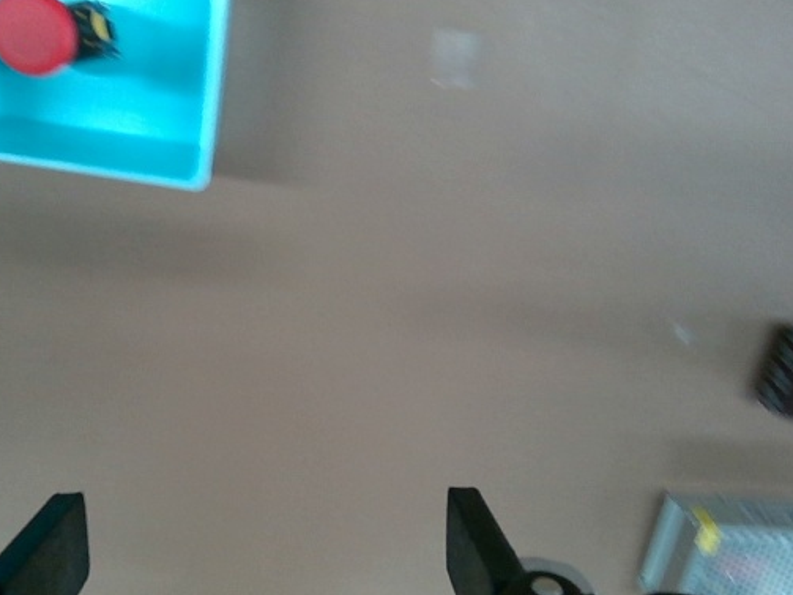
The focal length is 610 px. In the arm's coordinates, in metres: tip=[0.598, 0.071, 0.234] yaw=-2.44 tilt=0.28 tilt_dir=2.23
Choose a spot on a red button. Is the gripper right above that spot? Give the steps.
Red button: at (32, 29)
Where the gripper would land: (296, 234)
Error right in the image: about -0.113 m
Error up in the image: about 0.124 m
Image right, in the arm's axes = (cos(yaw), sin(yaw)) = (cos(-2.44), sin(-2.44)) = (-0.764, -0.645)
Image up, in the arm's axes = (-sin(yaw), cos(yaw)) = (0.645, -0.764)
Move = error right * image right + error up * image up = -0.113 * (-0.764, -0.645) + 0.124 * (0.645, -0.764) = (0.166, -0.022) m
New position = tip + move = (0.598, 0.071) + (0.166, -0.022) = (0.764, 0.049) m
Distance to move = sqrt(0.166^2 + (-0.022)^2) = 0.167 m
Lined up (within 0.02 m)? 0.167 >= 0.02, so no
